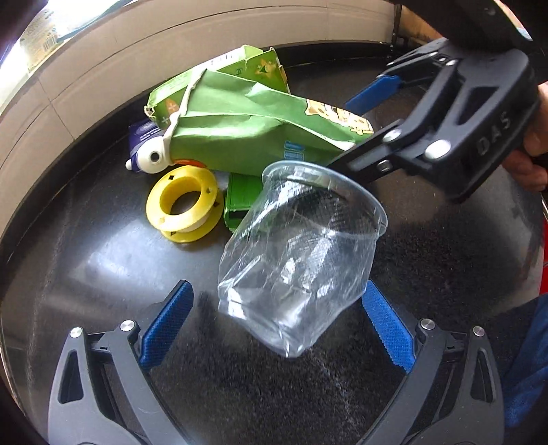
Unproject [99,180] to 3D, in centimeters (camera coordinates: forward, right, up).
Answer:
(17.7, -20.3, 4.8)

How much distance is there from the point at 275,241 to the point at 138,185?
158mm

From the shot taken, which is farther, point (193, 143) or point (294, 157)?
point (294, 157)

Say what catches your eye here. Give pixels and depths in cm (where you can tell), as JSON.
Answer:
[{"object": "yellow spool", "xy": [182, 205], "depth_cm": 15.1}, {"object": "blue-white tube", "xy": [147, 154], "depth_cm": 13.2}, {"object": "crumpled clear plastic cup", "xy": [301, 260]}, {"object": "small green box", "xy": [240, 202], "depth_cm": 12.2}, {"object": "black counter", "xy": [103, 267], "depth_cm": 12.8}, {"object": "bag", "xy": [240, 137], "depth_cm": 9.9}]

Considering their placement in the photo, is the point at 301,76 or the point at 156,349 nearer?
the point at 156,349

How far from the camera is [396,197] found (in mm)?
149

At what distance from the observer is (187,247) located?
0.135m

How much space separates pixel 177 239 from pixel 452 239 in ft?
0.702

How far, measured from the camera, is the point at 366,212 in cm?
7.9

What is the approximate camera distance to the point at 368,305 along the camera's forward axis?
99 mm

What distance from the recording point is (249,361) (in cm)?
10.0

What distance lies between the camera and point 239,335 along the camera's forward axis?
108mm

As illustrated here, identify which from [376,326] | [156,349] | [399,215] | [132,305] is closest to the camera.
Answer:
[156,349]

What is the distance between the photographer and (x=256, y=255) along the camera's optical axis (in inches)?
3.48

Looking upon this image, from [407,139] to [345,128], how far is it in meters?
0.063

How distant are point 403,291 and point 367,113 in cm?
19.6

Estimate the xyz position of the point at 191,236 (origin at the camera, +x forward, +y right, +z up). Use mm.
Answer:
(134, -56, -9)

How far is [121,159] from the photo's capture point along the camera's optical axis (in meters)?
0.190
